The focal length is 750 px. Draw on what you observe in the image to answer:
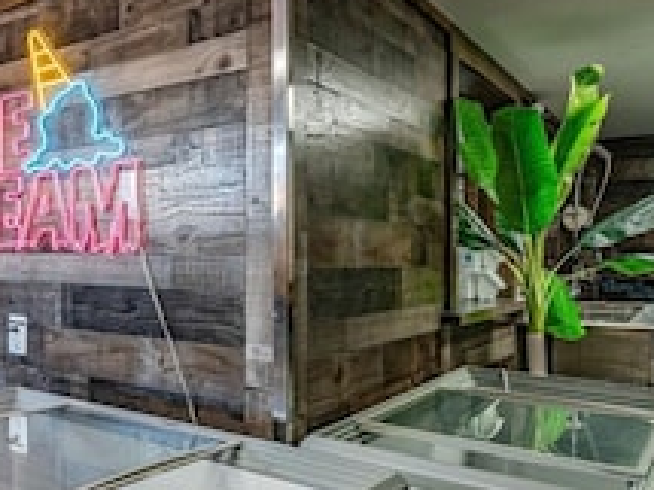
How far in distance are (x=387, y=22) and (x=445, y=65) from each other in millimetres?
579

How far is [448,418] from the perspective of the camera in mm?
2442

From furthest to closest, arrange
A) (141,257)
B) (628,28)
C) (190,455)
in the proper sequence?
(628,28) → (141,257) → (190,455)

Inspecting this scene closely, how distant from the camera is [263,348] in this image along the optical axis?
6.57ft

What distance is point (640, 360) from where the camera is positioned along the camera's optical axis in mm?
3917

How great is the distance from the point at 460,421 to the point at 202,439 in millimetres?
862

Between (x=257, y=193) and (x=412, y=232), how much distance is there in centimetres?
96

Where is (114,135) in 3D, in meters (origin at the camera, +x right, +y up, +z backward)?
(-0.67, 0.34, -2.26)

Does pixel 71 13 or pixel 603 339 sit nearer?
pixel 71 13

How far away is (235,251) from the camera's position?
206cm

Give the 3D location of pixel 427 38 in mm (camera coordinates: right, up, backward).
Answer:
(306, 739, -3012)

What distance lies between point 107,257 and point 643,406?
5.62 feet

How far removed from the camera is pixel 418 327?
286 cm

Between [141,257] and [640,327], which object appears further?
[640,327]

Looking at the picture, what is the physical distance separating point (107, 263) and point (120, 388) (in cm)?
40

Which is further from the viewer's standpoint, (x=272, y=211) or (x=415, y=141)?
(x=415, y=141)

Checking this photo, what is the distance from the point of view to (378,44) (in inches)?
101

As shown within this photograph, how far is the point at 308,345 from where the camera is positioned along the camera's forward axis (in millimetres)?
2040

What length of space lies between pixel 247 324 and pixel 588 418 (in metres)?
1.10

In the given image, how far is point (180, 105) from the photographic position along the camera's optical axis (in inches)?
84.9

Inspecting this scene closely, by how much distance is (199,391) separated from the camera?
6.94 feet

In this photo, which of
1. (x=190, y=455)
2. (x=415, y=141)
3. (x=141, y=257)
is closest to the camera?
(x=190, y=455)

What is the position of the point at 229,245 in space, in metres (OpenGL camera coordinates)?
(-0.28, 0.00, -2.07)
